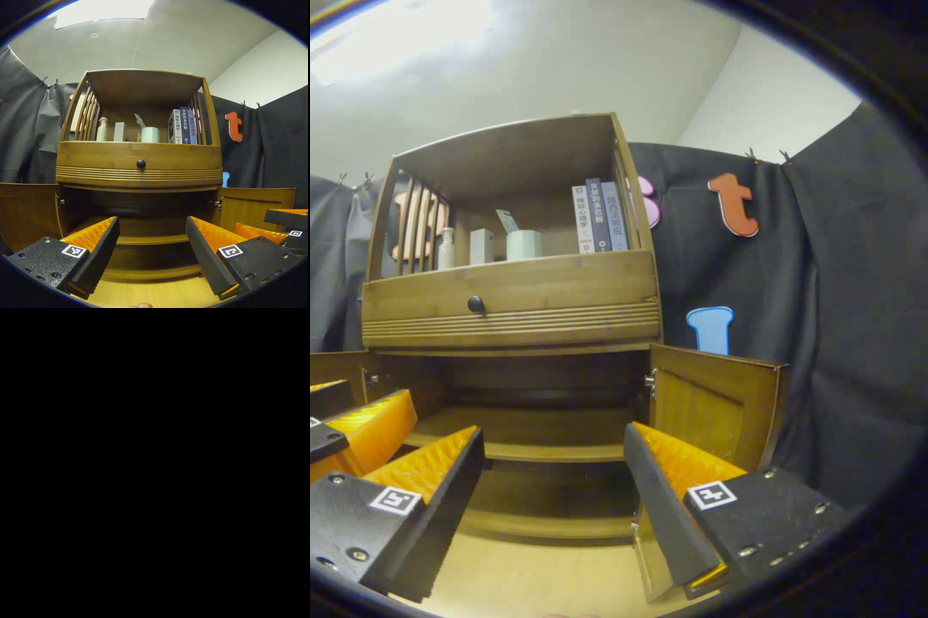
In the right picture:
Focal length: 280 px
farther from camera (the inner shelves located at (x=524, y=433) vs the wooden shoe cabinet located at (x=510, y=301))	inner shelves
the dark knob located at (x=476, y=304) range from camera (centimeters)	36.2
measured distance the dark knob located at (x=476, y=304) to the surface at (x=606, y=267) (centimeters)	20.4
depth of the surface at (x=428, y=209) (centimeters)	64.6
distance camera to the surface at (x=454, y=241) (centimeters)	75.6
nearer item, the surface at (x=411, y=134) vs the surface at (x=606, y=267)	surface at (x=606, y=267)
3D dist the inner shelves located at (x=524, y=433) to the wooden shoe cabinet located at (x=510, y=301) (centimeters)	31.9
the surface at (x=389, y=147) distance to camera (centimeters)	118.2
